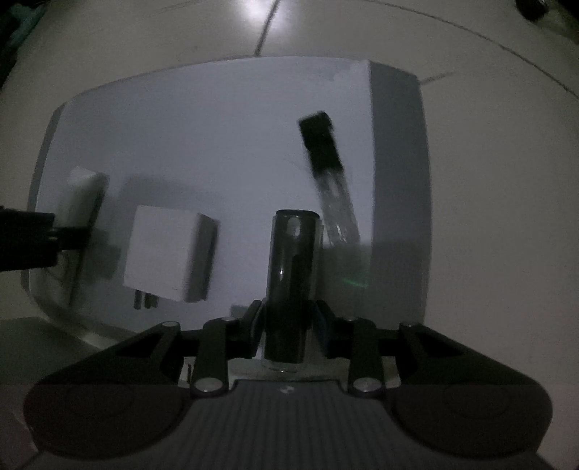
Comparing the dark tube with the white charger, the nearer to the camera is the dark tube.
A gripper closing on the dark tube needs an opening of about 23 millimeters.
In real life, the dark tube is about 79 millimeters long.
